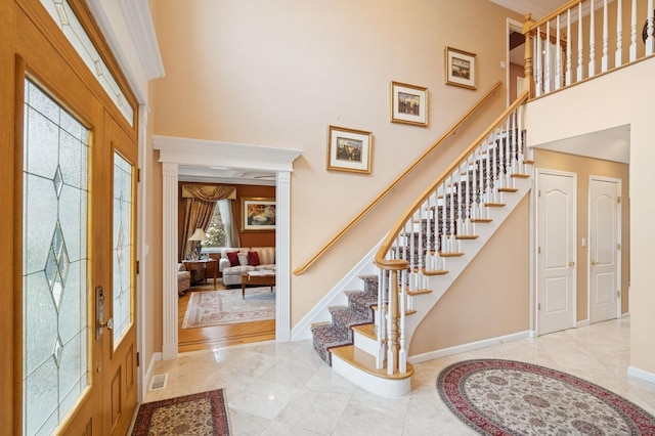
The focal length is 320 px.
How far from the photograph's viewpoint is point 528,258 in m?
3.91

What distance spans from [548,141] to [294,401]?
3943 mm

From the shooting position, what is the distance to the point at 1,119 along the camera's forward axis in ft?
2.64

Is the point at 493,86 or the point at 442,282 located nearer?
the point at 442,282

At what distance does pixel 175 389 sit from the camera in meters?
2.73

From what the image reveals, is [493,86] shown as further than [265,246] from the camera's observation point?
No

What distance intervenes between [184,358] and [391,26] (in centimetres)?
502

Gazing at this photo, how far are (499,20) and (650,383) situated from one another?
5.42 meters

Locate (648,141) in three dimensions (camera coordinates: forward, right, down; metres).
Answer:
(2.88, 2.94, -0.70)

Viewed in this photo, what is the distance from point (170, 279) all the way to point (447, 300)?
9.78ft

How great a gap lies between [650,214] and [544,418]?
2.08 metres

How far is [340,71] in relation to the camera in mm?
4176

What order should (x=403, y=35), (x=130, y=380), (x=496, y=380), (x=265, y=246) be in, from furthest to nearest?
1. (x=265, y=246)
2. (x=403, y=35)
3. (x=496, y=380)
4. (x=130, y=380)

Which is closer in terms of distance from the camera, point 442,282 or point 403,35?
point 442,282

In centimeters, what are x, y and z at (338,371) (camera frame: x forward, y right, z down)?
(299, 10, 145)

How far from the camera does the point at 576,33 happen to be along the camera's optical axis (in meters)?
5.64

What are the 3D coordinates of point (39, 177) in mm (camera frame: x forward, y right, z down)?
(1056, -965, -135)

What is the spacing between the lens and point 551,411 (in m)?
2.37

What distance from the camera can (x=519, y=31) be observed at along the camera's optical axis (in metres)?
5.54

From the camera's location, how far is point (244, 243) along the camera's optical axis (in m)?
8.37

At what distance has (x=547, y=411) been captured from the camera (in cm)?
237

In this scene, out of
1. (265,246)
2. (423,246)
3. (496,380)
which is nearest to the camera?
(496,380)

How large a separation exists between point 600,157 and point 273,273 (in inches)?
214
